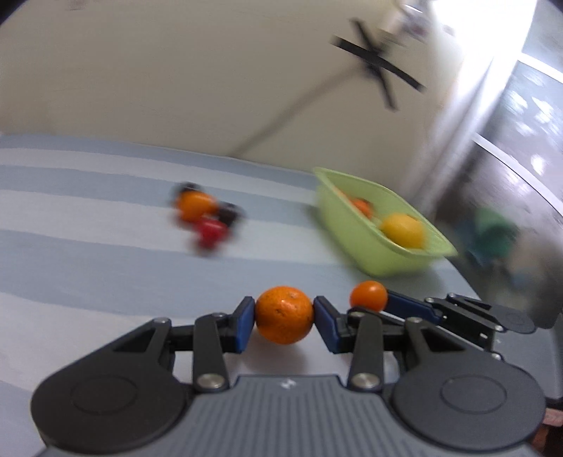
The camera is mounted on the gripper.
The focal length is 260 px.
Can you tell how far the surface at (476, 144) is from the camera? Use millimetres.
~472 mm

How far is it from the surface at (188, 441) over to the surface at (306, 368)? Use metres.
~0.133 m

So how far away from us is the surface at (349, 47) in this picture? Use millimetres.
~343 mm

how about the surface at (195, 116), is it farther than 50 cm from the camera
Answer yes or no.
No

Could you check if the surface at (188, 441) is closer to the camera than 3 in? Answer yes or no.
Yes

